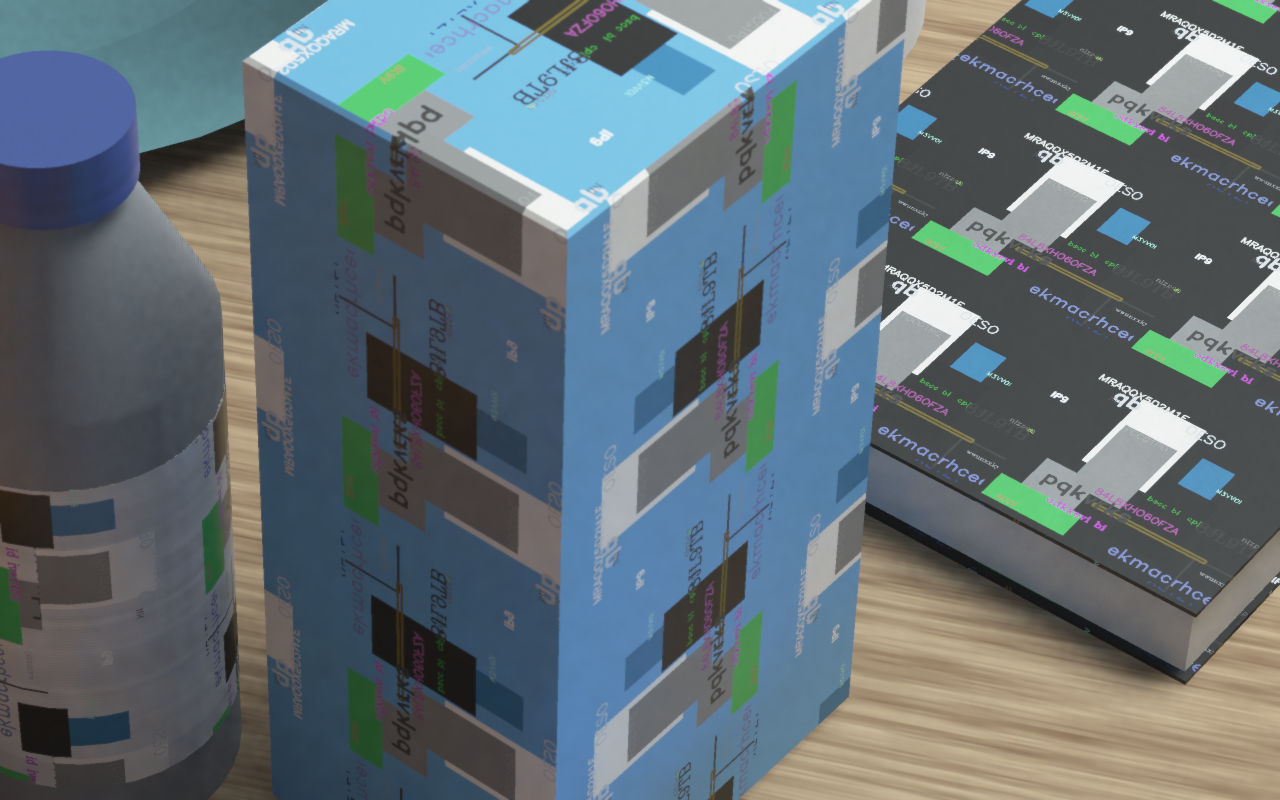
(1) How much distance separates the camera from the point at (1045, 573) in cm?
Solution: 85.9 centimetres
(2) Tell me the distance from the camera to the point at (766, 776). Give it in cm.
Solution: 82.9 centimetres
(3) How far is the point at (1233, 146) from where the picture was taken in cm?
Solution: 93.5 centimetres
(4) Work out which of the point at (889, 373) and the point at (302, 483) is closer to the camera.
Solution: The point at (302, 483)
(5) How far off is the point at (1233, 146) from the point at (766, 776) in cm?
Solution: 18.9 centimetres
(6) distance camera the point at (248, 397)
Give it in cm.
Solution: 90.0 centimetres
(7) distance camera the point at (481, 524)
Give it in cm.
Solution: 73.3 centimetres
